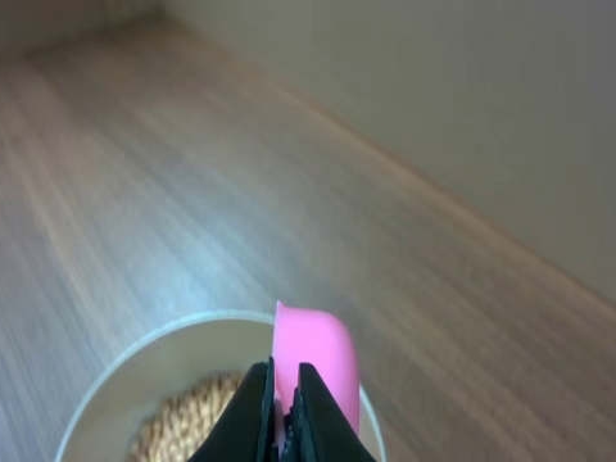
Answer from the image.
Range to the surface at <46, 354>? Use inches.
Maybe 13.6 inches.
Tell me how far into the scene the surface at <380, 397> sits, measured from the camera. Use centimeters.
33.0 centimeters, roughly.
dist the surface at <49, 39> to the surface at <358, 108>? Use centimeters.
That's roughly 58.4 centimeters.
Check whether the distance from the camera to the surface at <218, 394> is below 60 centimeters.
yes
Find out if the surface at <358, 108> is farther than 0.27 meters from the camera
yes
